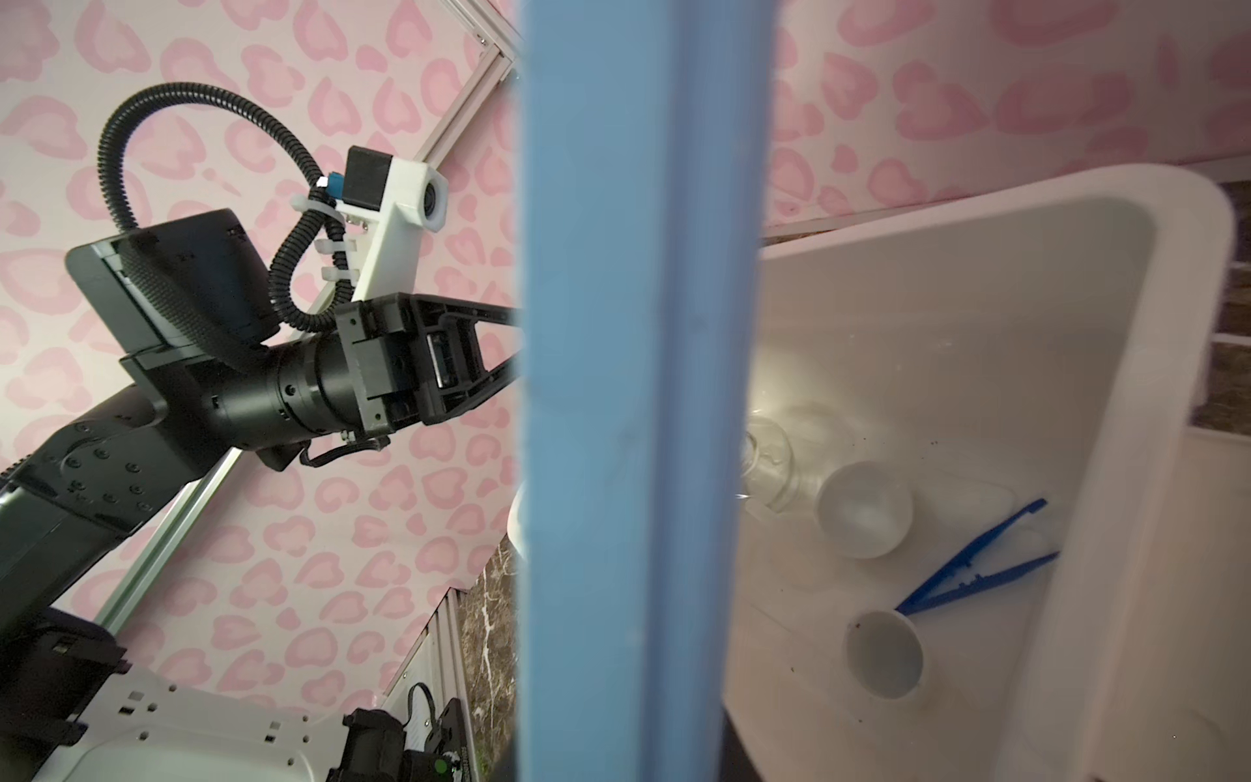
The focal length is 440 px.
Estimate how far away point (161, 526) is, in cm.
57.1
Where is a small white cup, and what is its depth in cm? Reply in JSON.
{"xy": [883, 650], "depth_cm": 27.0}
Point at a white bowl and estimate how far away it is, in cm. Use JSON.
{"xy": [866, 495], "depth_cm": 32.4}
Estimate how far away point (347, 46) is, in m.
0.577
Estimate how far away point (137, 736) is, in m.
0.331
